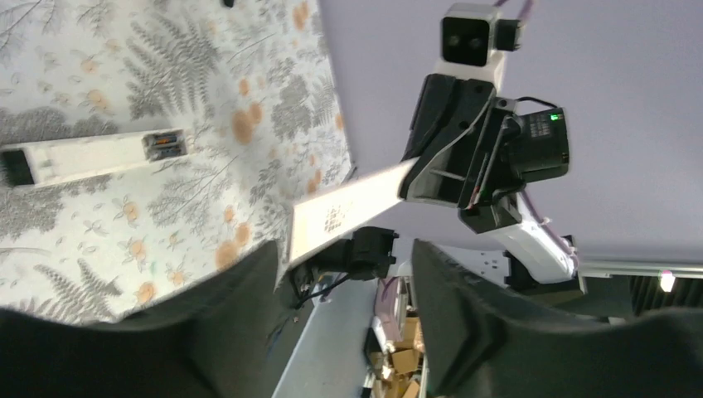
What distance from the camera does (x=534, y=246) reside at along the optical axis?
477 mm

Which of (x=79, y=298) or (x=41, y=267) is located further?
(x=79, y=298)

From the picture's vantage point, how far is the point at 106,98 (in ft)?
0.98

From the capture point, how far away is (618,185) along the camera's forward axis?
2.500 feet

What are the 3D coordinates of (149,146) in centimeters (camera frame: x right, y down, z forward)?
(-18.0, -5.0, 31.4)

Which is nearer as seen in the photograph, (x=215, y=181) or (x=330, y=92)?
(x=215, y=181)

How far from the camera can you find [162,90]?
0.35 meters

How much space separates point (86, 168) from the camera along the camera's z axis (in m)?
0.26

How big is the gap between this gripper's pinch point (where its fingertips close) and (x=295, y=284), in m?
0.47

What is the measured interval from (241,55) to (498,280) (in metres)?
0.51

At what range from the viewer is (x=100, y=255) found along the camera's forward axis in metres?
0.29

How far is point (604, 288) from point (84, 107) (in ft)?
3.69

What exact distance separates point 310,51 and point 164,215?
0.46 metres

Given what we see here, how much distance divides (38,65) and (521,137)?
1.304ft

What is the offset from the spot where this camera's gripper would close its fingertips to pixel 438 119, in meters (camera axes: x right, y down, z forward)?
(0.068, -0.082, 0.124)

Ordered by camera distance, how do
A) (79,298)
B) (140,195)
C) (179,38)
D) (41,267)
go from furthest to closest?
(179,38)
(140,195)
(79,298)
(41,267)

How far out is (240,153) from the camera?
0.47 metres

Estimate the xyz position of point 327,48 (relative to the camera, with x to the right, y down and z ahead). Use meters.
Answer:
(-0.054, -0.332, 0.764)

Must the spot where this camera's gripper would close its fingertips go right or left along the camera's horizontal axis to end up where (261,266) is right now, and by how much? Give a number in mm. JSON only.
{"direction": "left", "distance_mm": 26}

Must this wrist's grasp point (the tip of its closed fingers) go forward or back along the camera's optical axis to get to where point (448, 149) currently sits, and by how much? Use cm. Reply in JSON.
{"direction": "forward", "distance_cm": 12.7}

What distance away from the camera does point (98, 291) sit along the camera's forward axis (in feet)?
0.95

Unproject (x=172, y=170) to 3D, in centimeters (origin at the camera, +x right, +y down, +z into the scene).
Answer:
(-18.5, -3.3, 36.4)

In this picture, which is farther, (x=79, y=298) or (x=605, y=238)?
(x=605, y=238)

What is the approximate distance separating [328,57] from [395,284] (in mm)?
690

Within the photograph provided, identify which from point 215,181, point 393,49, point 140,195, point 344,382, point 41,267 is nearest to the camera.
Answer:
point 41,267

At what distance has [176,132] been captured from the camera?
342mm

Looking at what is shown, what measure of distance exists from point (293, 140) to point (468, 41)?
0.37 meters
